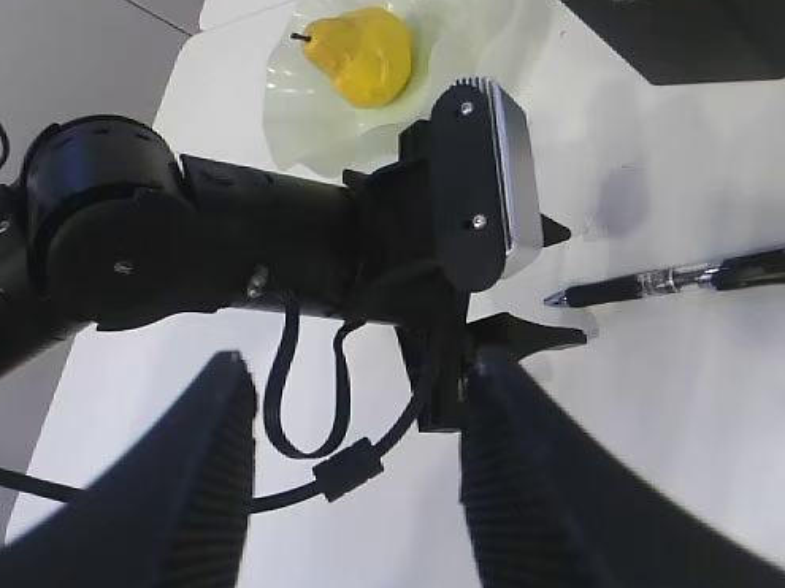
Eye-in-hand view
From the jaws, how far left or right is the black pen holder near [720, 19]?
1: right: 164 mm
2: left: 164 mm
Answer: 1
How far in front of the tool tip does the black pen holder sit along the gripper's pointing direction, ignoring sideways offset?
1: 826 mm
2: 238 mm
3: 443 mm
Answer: 2
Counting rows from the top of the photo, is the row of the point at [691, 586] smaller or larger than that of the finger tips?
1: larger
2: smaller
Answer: 1
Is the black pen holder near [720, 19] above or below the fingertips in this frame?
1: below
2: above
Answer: 2
